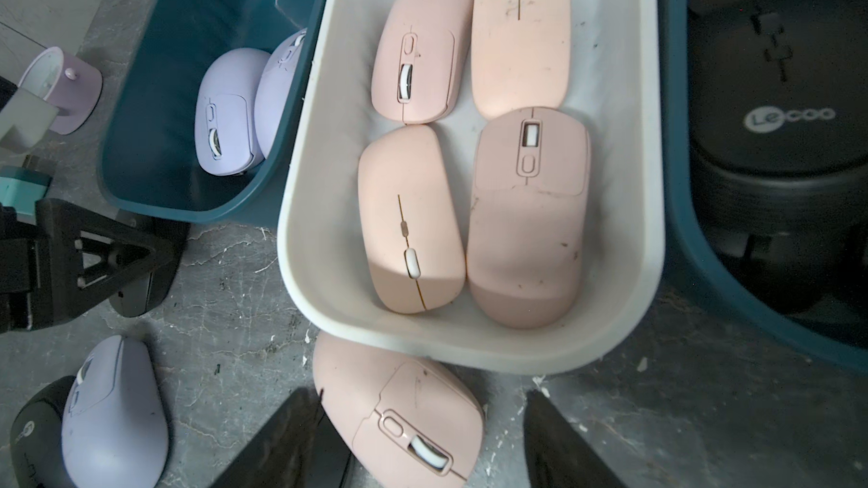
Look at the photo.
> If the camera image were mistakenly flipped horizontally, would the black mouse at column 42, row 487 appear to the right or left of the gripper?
right
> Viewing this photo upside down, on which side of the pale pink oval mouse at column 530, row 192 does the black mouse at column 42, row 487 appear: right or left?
right
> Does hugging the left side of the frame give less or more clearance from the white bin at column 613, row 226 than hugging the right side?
more
